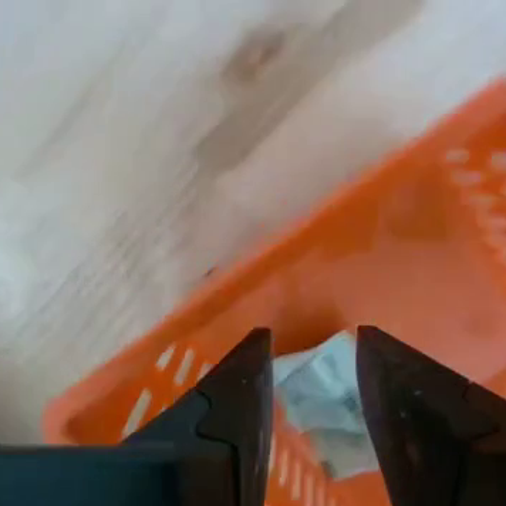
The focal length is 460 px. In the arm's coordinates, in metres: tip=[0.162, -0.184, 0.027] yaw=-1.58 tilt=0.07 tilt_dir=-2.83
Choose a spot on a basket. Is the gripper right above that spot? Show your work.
Basket: at (493, 213)
Going straight down, the gripper lands at: (299, 280)
Error right in the picture ≈ 0.056 m
Error up in the picture ≈ 0.021 m
Picture right, in the arm's axes = (cos(yaw), sin(yaw)) = (cos(-1.58), sin(-1.58)) = (-0.009, -1.000)
Picture up, in the arm's axes = (-sin(yaw), cos(yaw)) = (1.000, -0.009)
Move = error right × picture right + error up × picture up = 0.056 × (-0.009, -1.000) + 0.021 × (1.000, -0.009) = (0.020, -0.056) m
New position = tip + move = (0.162, -0.184) + (0.020, -0.056) = (0.182, -0.240) m
Distance to move = √(0.020² + (-0.056)²) = 0.059 m
Lined up (within 0.02 m)? 0.059 ≥ 0.02, so no
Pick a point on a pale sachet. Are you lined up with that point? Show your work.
Pale sachet: at (314, 395)
Going straight down, the gripper lands at: (299, 280)
Error right in the picture ≈ 0.003 m
Error up in the picture ≈ -0.025 m
Picture right, in the arm's axes = (cos(yaw), sin(yaw)) = (cos(-1.58), sin(-1.58)) = (-0.009, -1.000)
Picture up, in the arm's axes = (-sin(yaw), cos(yaw)) = (1.000, -0.009)
Move = error right × picture right + error up × picture up = 0.003 × (-0.009, -1.000) + (-0.025) × (1.000, -0.009) = (-0.025, -0.003) m
New position = tip + move = (0.162, -0.184) + (-0.025, -0.003) = (0.137, -0.187) m
Distance to move = √((-0.025)² + (-0.003)²) = 0.025 m
Lined up (within 0.02 m)? 0.025 ≥ 0.02, so no
